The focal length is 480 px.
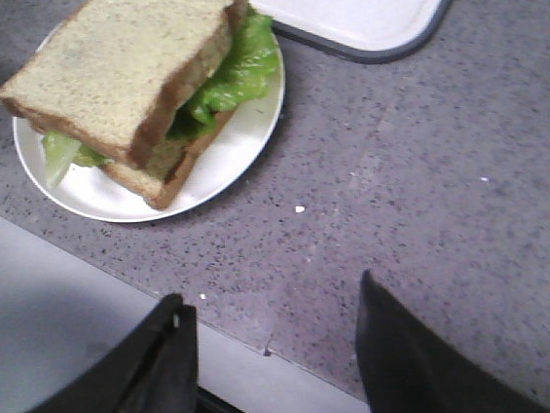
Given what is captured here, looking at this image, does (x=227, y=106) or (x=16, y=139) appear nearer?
(x=227, y=106)

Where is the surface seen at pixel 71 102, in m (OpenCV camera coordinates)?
(-0.113, -0.058, 0.264)

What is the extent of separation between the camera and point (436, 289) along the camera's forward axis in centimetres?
27.8

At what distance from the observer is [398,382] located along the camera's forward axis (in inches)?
3.21

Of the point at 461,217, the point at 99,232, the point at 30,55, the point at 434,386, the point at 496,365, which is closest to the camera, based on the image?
the point at 434,386

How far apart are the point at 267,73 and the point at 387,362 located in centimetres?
23.0

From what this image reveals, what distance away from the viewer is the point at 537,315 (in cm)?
26.8

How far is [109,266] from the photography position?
0.991ft

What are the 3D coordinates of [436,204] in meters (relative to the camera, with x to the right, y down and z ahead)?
(0.098, -0.002, 0.294)

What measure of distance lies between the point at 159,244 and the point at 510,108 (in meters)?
0.24

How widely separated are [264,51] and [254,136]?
0.05 metres

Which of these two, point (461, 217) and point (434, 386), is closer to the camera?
point (434, 386)

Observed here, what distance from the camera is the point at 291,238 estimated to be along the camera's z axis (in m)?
0.30

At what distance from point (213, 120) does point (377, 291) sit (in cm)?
20.0

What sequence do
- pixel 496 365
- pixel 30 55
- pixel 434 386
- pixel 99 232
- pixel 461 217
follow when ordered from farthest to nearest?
pixel 30 55 > pixel 99 232 > pixel 461 217 > pixel 496 365 > pixel 434 386

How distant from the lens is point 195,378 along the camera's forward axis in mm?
102

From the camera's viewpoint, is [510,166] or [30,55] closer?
[510,166]

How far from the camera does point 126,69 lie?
26.6 cm

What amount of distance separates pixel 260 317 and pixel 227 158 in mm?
103

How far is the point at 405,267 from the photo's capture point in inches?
11.16

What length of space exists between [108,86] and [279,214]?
0.12 m

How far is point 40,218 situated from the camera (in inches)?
12.52

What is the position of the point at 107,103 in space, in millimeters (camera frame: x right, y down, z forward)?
(-90, -55, 256)
